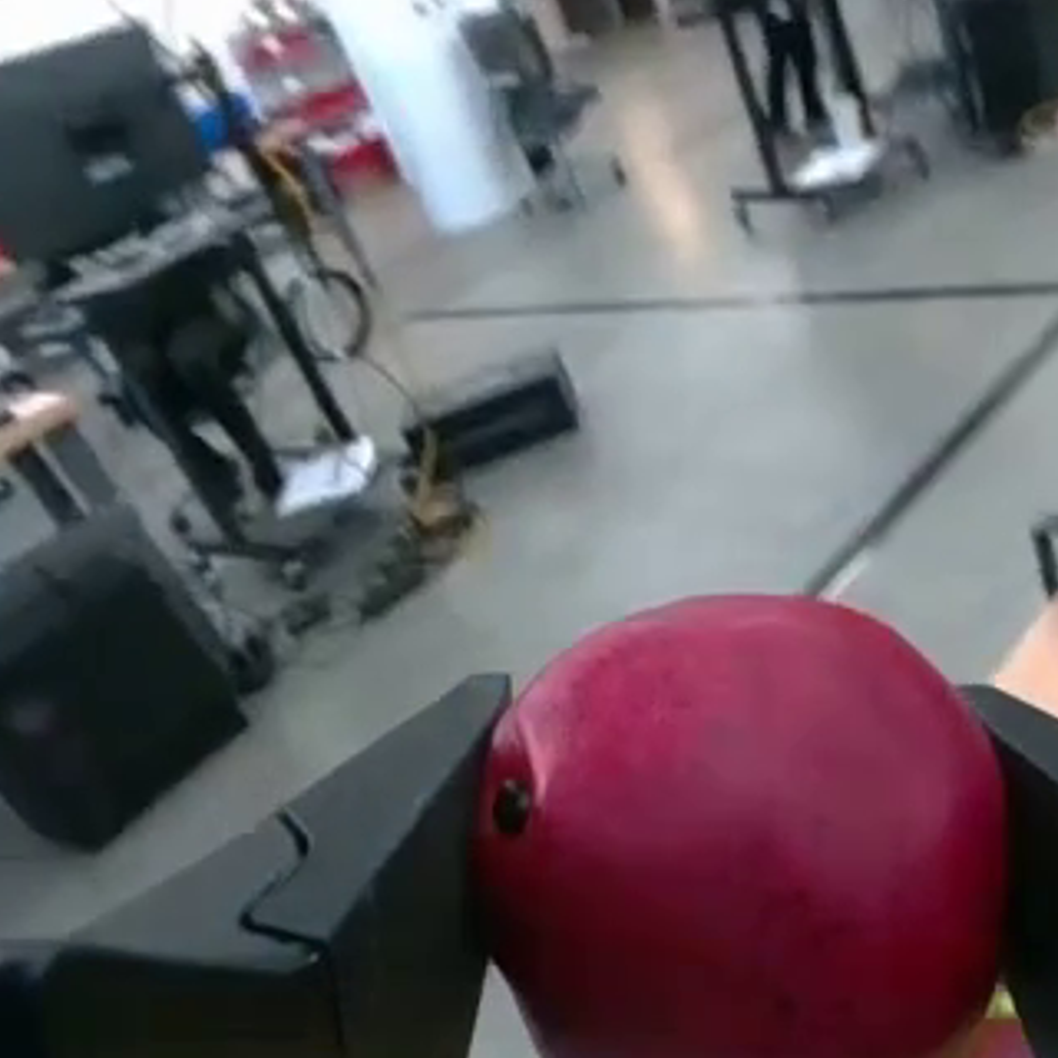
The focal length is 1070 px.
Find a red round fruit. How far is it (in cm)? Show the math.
Position in the image: (745, 805)
Edges: (477, 859), (1003, 859)
Size in pixels = 1003 - 477 = 526 px
True size ≈ 4.1 cm
Distance from the camera = focal length · true size / size in pixels = 1070 · 4.1 / 526 = 8.3 cm
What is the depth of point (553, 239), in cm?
515.9
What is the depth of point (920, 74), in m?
4.432
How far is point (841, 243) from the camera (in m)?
3.866
